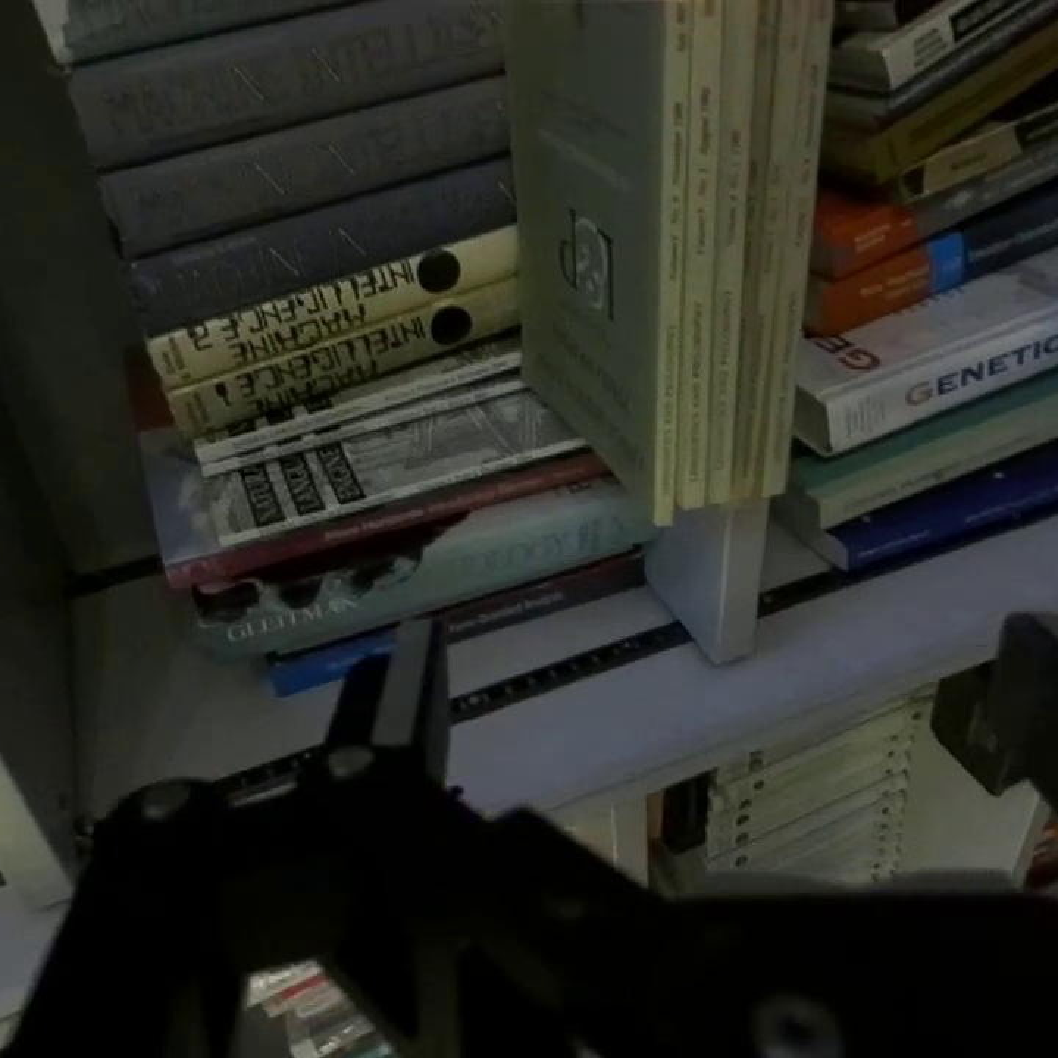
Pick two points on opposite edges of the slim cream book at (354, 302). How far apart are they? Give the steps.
Actual size ~ 19.5 cm
Edges: (156, 367), (516, 250)
Size in pixels = sqrt((516 - 156)**2 + (367 - 250)**2) = 379 px
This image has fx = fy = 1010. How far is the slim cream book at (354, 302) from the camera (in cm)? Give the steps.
Depth = focal length * actual size / size in pixels = 1010 * 19.5 / 379 = 52.0 cm
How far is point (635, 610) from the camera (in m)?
0.625
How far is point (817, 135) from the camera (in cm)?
37.0
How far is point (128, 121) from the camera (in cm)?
43.5
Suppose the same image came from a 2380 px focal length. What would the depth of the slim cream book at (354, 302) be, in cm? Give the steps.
Depth = focal length * actual size / size in pixels = 2380 * 19.5 / 379 = 122.5 cm
